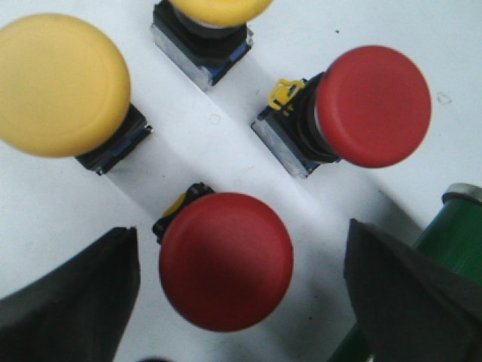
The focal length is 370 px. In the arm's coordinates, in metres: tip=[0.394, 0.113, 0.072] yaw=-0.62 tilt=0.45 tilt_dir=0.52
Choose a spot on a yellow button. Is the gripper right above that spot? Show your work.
Yellow button: at (61, 85)
Spot straight below the gripper: (240, 271)
Offset right in the picture ≈ -0.052 m
Offset up in the picture ≈ 0.050 m
Picture right, in the arm's axes = (cos(yaw), sin(yaw)) = (cos(-0.62), sin(-0.62)) = (0.814, -0.581)
Picture up, in the arm's axes = (-sin(yaw), cos(yaw)) = (0.581, 0.814)
Move = offset right * picture right + offset up * picture up = -0.052 * (0.814, -0.581) + 0.050 * (0.581, 0.814) = (-0.013, 0.071) m
New position = tip + move = (0.394, 0.113) + (-0.013, 0.071) = (0.381, 0.184) m
Distance to move = sqrt((-0.013)^2 + 0.071^2) = 0.072 m
Lined up (within 0.02 m)? 0.072 >= 0.02, so no
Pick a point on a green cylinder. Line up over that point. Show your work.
Green cylinder: at (452, 241)
Spot straight below the gripper: (240, 271)
Offset right in the picture ≈ 0.073 m
Offset up in the picture ≈ 0.010 m
Picture right, in the arm's axes = (cos(yaw), sin(yaw)) = (cos(-0.62), sin(-0.62)) = (0.814, -0.581)
Picture up, in the arm's axes = (-sin(yaw), cos(yaw)) = (0.581, 0.814)
Move = offset right * picture right + offset up * picture up = 0.073 * (0.814, -0.581) + 0.010 * (0.581, 0.814) = (0.065, -0.034) m
New position = tip + move = (0.394, 0.113) + (0.065, -0.034) = (0.459, 0.079) m
Distance to move = sqrt(0.065^2 + (-0.034)^2) = 0.073 m
Already lined up (within 0.02 m)? 0.073 >= 0.02, so no
